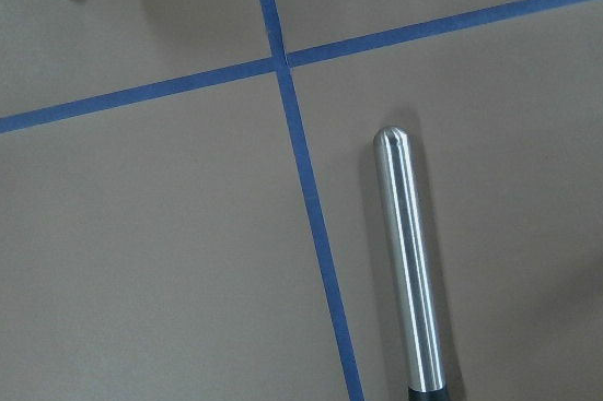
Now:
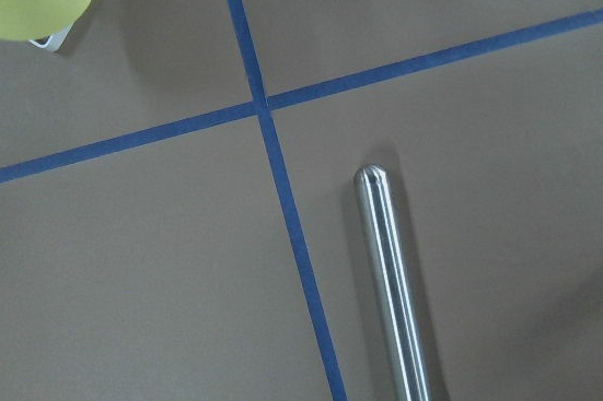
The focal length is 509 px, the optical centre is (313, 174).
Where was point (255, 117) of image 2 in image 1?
[273, 74]
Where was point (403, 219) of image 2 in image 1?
[421, 184]
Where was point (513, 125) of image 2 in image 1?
[539, 92]
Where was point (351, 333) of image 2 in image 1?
[363, 299]
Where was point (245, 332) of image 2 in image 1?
[255, 294]
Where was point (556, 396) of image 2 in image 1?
[568, 369]
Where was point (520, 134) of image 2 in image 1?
[545, 102]
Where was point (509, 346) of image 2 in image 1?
[523, 318]
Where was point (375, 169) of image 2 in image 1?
[396, 131]
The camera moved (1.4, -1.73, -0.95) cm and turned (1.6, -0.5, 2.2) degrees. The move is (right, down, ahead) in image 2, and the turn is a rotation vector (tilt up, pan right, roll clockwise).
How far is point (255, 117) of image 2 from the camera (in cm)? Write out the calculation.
In image 1: (273, 74)
Lens distortion: small
Corrected for the turn = (273, 74) rotated by (-1.6, 0.5, -2.2) degrees = (274, 90)
Shift in y = 90 - 117 = -27 px
Pixels from centre = 90 - 174 = -84 px
Depth = (focal length * move down - pixels from centre * move ahead) / shift = (509 * (-1.73) - (-84) * (-0.95)) / (-27) = (-880.57 - 79.8) / (-27) = -960.37 / (-27) = 35.6 cm
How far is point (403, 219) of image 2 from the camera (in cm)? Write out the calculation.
In image 1: (421, 184)
Lens distortion: small
Corrected for the turn = (421, 184) rotated by (-1.6, 0.5, -2.2) degrees = (426, 194)
Shift in y = 194 - 219 = -25 px
Pixels from centre = 194 - 174 = 20 px
Depth = (focal length * move down - pixels from centre * move ahead) / shift = (509 * (-1.73) - 20 * (-0.95)) / (-25) = (-880.57 - (-19)) / (-25) = -861.57 / (-25) = 34.5 cm
